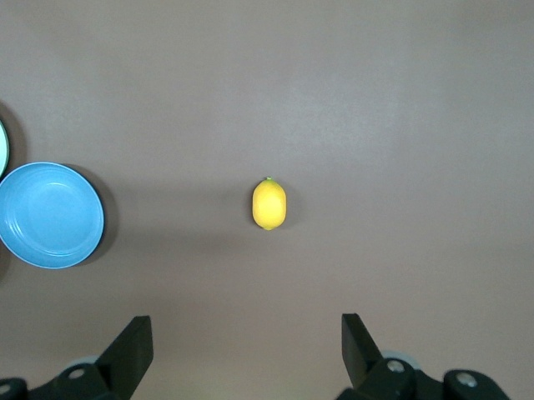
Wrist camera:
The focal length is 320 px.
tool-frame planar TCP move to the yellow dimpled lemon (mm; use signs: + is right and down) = (16, -25)
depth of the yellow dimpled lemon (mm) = 549
